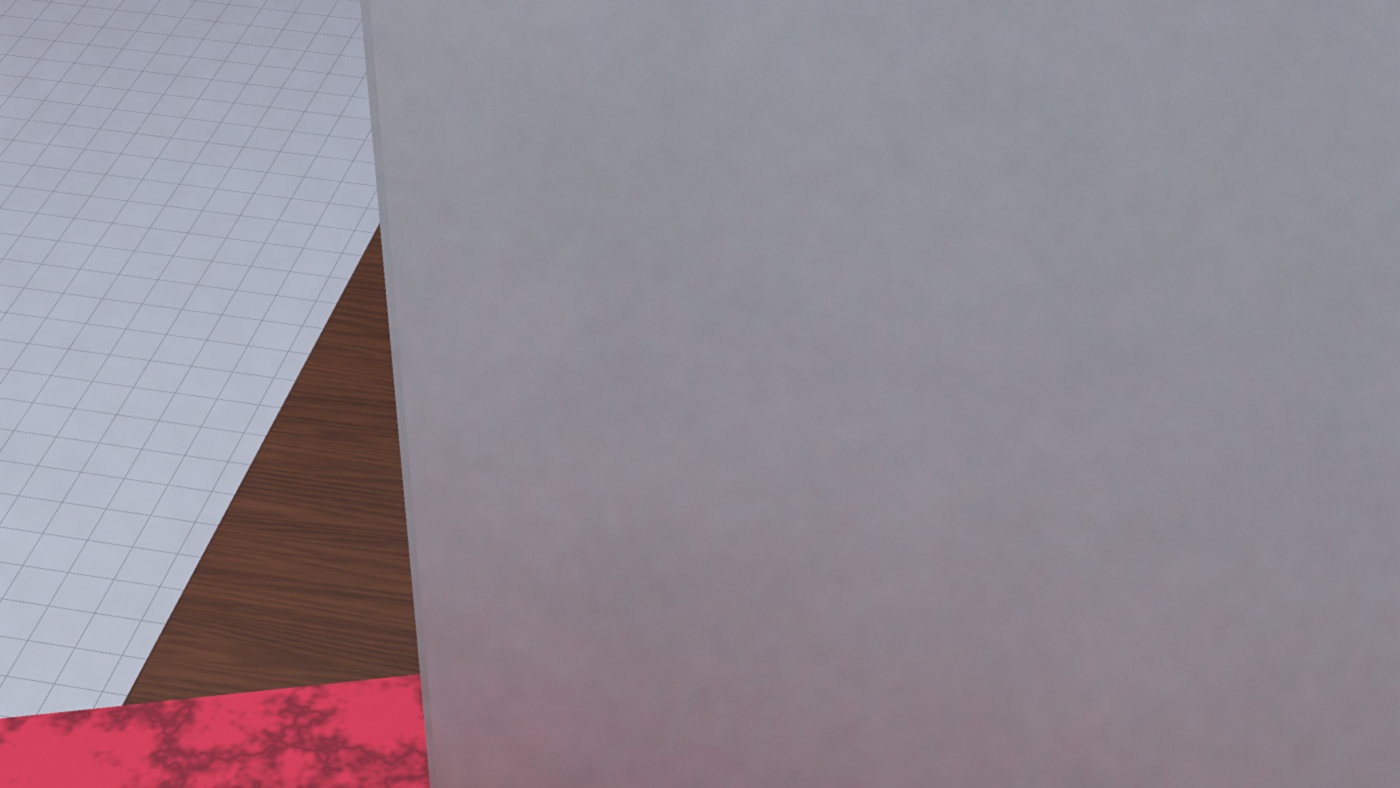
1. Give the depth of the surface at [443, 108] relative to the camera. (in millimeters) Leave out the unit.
580
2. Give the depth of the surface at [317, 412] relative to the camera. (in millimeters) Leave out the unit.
970
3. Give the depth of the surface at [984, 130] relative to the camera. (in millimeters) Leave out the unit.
560
